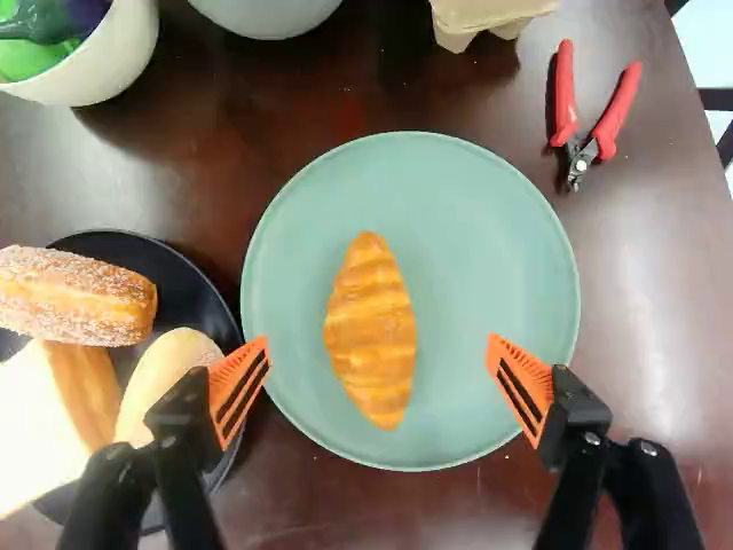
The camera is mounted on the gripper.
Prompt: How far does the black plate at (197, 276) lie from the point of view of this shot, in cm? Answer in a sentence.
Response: The z-distance from the camera to the black plate at (197, 276) is 22.5 cm.

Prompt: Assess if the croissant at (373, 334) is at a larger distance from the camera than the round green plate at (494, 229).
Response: no

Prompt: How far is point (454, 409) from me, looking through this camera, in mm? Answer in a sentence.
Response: The distance between the lens and point (454, 409) is 216 mm.

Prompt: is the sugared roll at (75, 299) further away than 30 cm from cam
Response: no

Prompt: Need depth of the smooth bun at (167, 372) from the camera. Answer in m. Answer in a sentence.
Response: Measured from the camera, the smooth bun at (167, 372) is 0.178 m away.

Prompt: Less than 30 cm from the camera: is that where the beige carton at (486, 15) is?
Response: yes

